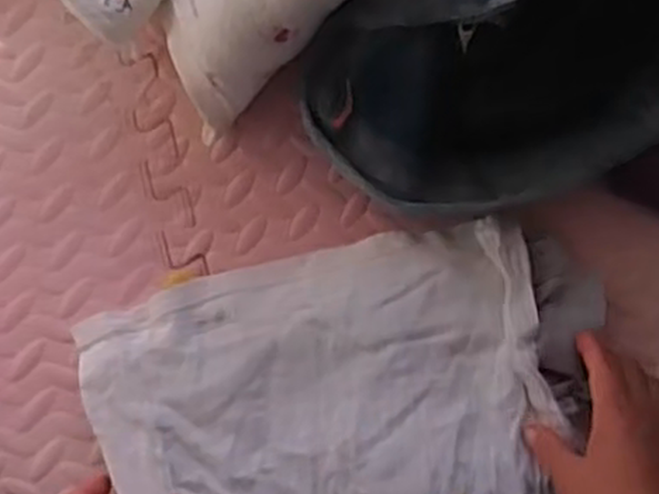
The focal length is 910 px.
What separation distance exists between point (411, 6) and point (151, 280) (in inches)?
9.71

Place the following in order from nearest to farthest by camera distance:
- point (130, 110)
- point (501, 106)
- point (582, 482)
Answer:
point (582, 482)
point (501, 106)
point (130, 110)

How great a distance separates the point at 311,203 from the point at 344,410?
0.143 metres

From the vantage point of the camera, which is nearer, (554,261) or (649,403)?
(649,403)

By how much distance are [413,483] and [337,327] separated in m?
0.111

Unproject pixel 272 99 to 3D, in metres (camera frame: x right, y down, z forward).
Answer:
(-0.038, -0.101, 0.632)

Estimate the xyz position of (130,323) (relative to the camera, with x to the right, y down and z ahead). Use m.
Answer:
(-0.128, 0.050, 0.601)

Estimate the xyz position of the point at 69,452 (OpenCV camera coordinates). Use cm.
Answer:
(-16.6, 13.3, 60.0)

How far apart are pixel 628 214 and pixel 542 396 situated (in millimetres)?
141

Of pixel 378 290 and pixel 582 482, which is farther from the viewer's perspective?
pixel 378 290

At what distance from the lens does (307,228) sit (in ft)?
2.050

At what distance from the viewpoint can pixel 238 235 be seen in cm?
62.4

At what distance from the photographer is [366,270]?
1.959 feet

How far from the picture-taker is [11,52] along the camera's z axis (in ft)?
2.107

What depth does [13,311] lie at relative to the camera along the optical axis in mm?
615

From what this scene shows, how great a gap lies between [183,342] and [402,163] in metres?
0.181

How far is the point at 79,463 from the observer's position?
598mm

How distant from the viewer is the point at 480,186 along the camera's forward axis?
0.596 metres

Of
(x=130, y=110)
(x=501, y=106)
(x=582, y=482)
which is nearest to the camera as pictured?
(x=582, y=482)

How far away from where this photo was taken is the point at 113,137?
0.634 metres

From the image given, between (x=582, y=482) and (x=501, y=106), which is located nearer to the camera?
(x=582, y=482)

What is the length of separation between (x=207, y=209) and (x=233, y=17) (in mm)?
135

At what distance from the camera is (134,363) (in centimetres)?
58.9
